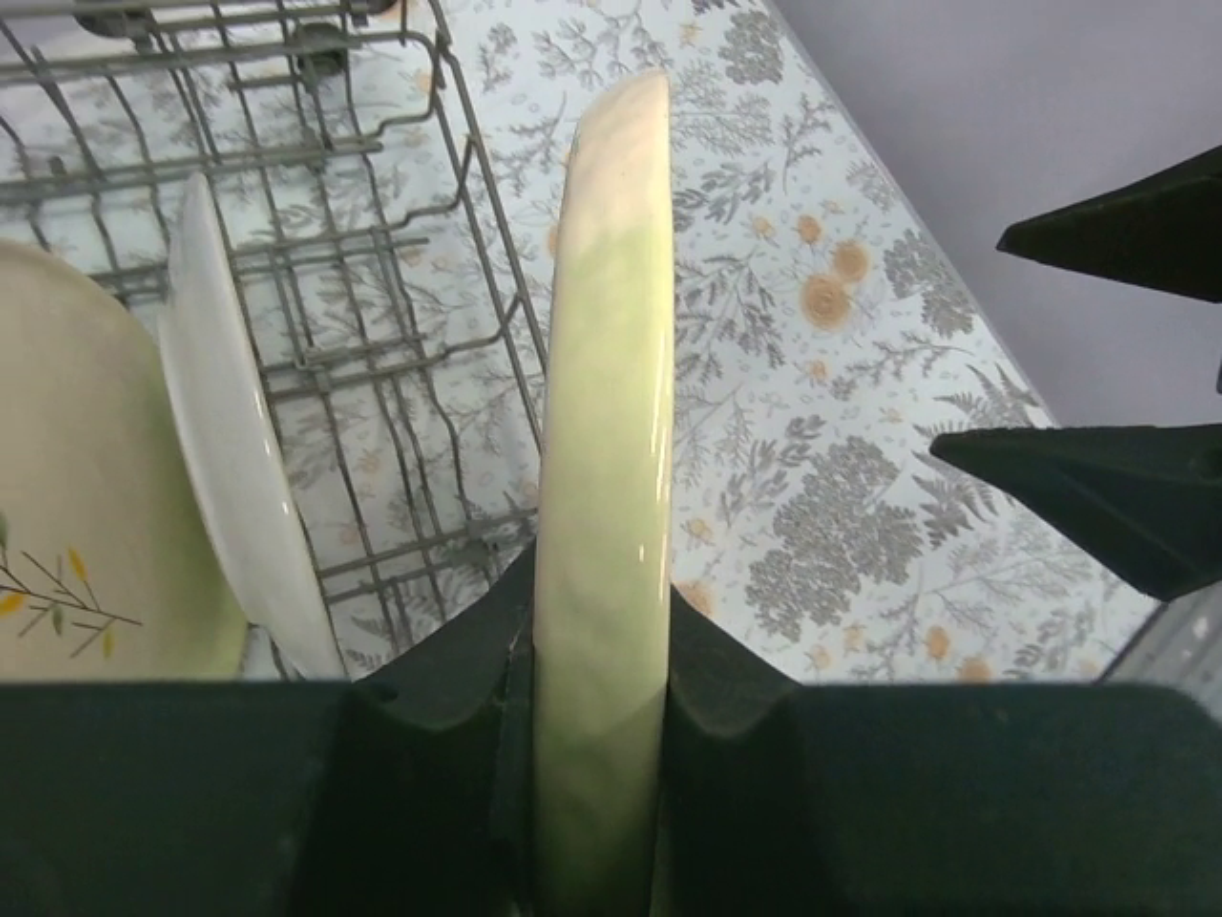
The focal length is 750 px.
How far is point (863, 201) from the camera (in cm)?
55.6
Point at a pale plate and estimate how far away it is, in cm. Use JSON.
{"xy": [222, 419], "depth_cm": 22.1}
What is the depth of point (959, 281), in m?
0.585
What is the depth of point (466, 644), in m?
0.092
